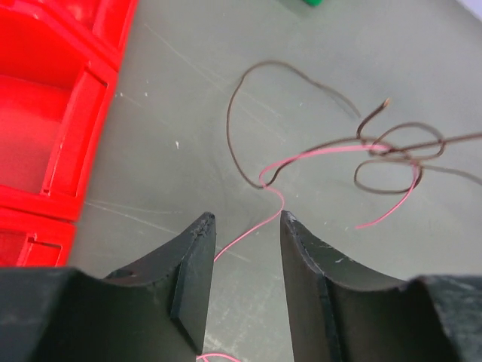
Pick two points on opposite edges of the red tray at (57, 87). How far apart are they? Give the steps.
Actual size ≈ 12.5 cm
Edges: (58, 22), (58, 217)
Apparent size = 217 - 22 = 195 px
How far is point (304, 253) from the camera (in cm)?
9.1
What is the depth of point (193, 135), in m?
0.270
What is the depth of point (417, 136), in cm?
35.4
